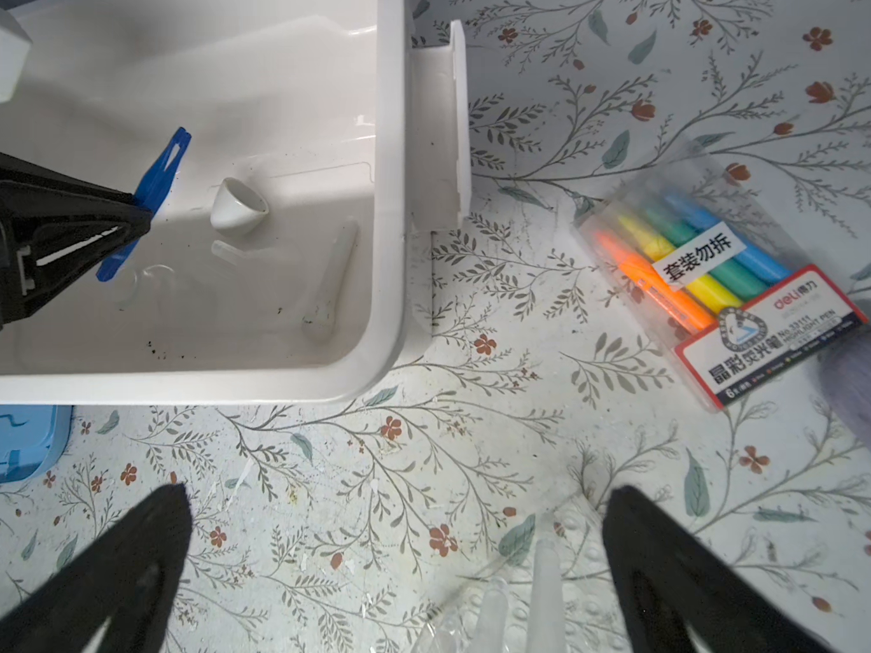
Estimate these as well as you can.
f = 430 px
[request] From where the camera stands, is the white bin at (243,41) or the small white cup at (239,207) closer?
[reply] The white bin
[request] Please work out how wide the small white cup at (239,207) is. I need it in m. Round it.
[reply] 0.04 m
